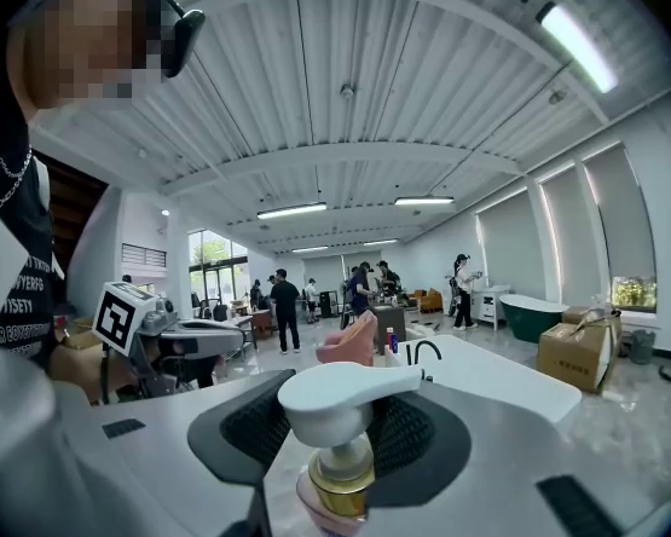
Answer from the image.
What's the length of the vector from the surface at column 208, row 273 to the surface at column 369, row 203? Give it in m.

5.179 m.

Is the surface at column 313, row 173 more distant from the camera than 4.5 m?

No.

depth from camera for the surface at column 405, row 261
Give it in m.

6.078 m.

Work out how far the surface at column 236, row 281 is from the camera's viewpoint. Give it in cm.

516.8 cm.

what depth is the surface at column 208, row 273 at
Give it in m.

5.113 m.

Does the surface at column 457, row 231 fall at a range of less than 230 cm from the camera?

No.

